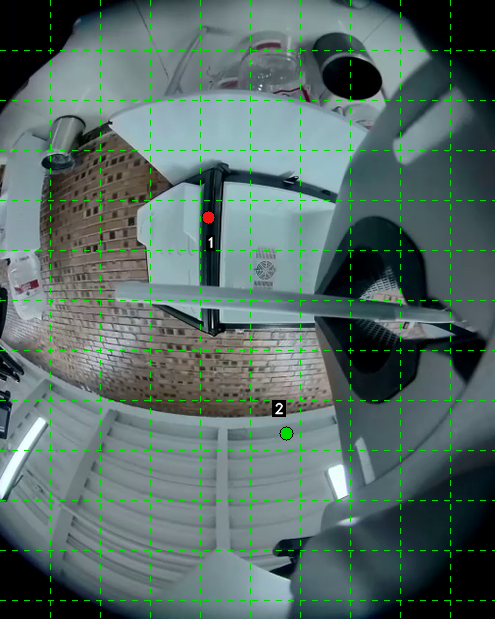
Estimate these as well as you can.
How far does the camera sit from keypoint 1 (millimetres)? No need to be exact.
307
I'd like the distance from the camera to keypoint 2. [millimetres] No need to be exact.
1514
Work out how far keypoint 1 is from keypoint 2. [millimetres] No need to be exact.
2287
